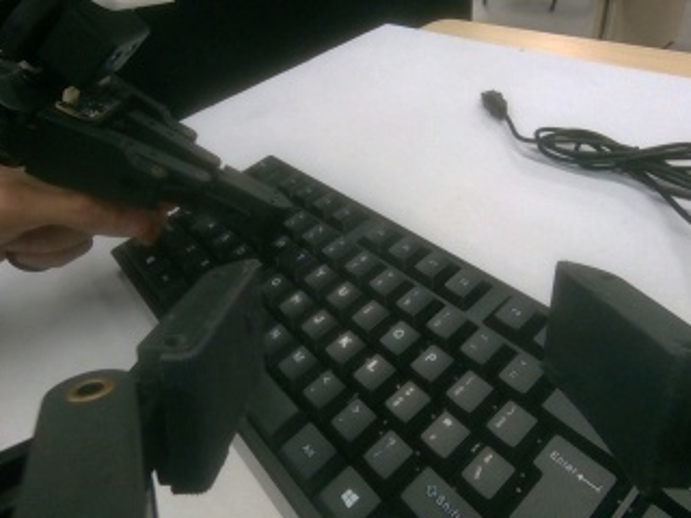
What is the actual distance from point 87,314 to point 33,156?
0.373ft

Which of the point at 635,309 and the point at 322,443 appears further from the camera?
the point at 322,443

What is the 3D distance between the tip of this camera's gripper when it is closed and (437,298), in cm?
10.4

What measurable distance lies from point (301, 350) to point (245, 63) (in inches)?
16.37

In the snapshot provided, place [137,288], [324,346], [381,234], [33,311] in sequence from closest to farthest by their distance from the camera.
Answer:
[324,346] < [381,234] < [137,288] < [33,311]

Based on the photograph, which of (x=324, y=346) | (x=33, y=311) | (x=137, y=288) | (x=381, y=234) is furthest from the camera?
(x=33, y=311)

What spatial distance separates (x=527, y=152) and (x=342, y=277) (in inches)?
6.83

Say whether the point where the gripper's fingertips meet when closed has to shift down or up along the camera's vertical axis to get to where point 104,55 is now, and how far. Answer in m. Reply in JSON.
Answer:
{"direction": "up", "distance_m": 0.093}

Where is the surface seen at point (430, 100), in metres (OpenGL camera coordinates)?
(0.074, 0.138, -0.404)

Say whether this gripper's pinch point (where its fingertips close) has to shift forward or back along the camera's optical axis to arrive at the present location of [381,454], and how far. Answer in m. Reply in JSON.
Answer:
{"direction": "forward", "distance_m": 0.053}

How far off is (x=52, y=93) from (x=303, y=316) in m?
0.147

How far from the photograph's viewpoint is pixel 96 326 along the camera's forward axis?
274 millimetres

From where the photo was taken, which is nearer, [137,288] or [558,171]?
[137,288]

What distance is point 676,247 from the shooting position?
232 millimetres

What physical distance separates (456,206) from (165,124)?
174 millimetres

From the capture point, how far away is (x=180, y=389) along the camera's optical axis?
68 mm

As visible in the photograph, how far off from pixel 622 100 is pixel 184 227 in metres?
0.331

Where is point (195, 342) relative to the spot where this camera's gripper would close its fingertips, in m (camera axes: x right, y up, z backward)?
(-0.035, -0.006, 0.041)

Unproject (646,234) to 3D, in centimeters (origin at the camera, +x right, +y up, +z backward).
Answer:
(16.0, 1.3, -24.3)

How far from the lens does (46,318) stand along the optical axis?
11.35 inches

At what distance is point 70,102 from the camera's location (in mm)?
208

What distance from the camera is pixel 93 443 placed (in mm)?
56

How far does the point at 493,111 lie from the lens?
0.361 meters

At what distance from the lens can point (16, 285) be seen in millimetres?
319

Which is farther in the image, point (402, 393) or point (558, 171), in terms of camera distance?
point (558, 171)

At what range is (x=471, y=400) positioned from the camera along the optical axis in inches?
6.75

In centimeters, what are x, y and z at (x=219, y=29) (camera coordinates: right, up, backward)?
(-13.2, 24.2, -49.6)
